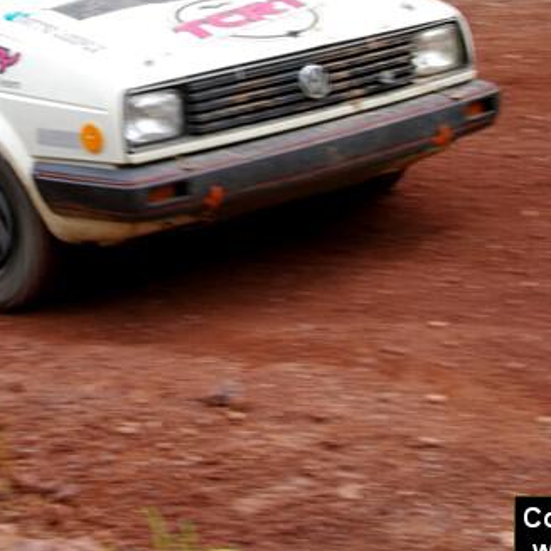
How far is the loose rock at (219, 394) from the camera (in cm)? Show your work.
Opposite edges: (198, 397), (244, 397)
Real span ≈ 14.2 cm
Apparent span = 244 - 198 = 46 px
Focal length ≈ 1510 px
Distance = focal length × real span / apparent span = 1510 × 14.2 / 46 = 466.1 cm
